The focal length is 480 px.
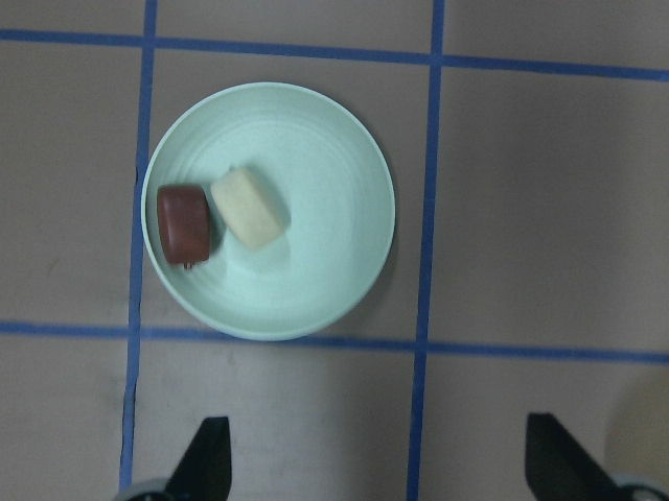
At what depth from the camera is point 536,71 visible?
412 millimetres

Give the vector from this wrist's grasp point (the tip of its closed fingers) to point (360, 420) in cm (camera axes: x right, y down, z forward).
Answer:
(0.6, 8.7, 25.2)

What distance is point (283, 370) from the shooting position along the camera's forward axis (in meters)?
0.41

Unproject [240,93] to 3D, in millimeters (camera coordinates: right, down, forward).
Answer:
(-78, -125, 386)

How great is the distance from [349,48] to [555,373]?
0.33 meters

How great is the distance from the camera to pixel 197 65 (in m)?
0.41

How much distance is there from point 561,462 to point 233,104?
1.140 ft

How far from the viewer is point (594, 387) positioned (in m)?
0.42

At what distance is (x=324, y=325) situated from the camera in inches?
16.17

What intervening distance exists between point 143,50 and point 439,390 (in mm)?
381

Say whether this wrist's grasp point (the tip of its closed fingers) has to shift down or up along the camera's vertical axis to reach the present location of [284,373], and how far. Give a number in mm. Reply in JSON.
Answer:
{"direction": "down", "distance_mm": 47}

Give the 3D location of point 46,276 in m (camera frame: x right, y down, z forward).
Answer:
(-0.246, 0.022, 0.406)

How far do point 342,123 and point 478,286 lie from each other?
17.8cm

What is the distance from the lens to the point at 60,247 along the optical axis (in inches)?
16.00

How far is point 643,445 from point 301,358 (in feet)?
1.00

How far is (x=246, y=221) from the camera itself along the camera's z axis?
38.9 cm

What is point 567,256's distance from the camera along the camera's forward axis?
0.41 metres

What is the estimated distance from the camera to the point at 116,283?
408 mm

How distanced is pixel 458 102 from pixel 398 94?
51 millimetres

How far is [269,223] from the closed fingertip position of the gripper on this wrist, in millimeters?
256

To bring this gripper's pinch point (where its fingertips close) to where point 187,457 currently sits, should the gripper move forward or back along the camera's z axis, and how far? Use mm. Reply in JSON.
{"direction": "back", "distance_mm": 39}

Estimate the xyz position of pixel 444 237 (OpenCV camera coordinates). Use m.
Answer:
(0.090, -0.010, 0.411)
